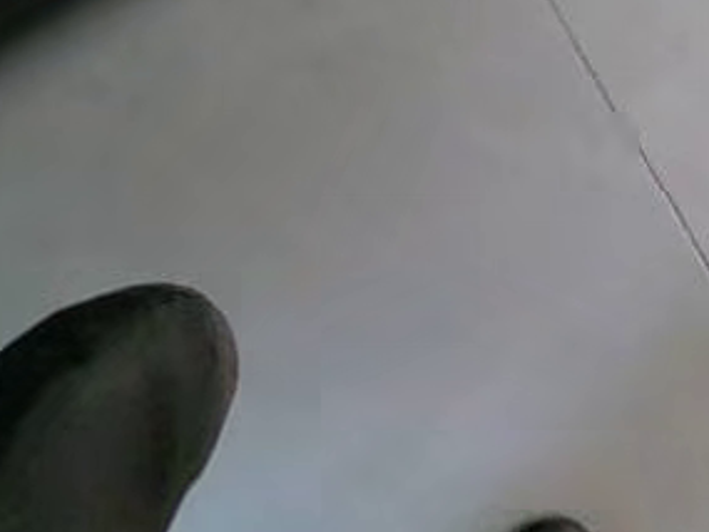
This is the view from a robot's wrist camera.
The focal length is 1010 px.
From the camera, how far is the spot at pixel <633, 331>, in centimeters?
63 cm

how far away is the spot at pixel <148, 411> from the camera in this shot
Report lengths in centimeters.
9 cm

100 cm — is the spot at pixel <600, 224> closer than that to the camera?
Yes

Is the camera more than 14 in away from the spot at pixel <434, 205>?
Yes

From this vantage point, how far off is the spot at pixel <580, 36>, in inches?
26 in

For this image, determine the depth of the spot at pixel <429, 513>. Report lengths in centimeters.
65 cm

